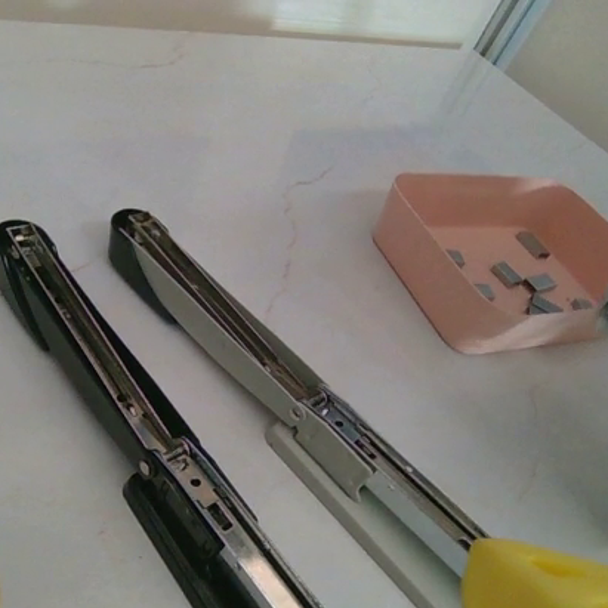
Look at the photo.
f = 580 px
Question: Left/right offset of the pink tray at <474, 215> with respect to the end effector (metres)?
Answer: 0.189 metres right

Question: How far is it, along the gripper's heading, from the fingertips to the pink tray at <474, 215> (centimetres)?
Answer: About 37.4 centimetres

